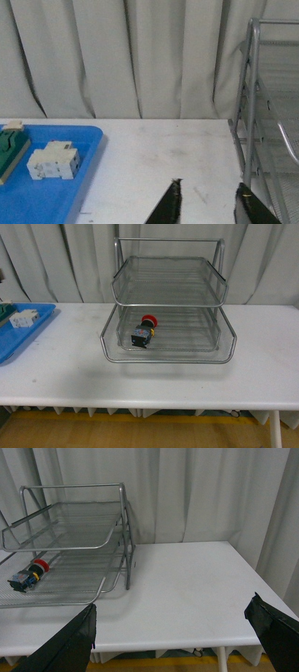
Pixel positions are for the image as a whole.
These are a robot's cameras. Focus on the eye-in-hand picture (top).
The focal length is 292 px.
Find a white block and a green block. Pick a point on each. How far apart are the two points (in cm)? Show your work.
White block: pixel (51, 161), depth ≈ 49.4 cm
Green block: pixel (1, 157), depth ≈ 51.3 cm
Difference across the image ≈ 10.0 cm
Depth difference = 51.3 - 49.4 = 1.9 cm
Distance = √(difference across the image² + depth difference²) = √(10.0² + 1.9²) = 10.2 cm
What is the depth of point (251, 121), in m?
0.435
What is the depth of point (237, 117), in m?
0.602
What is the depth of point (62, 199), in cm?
47.2
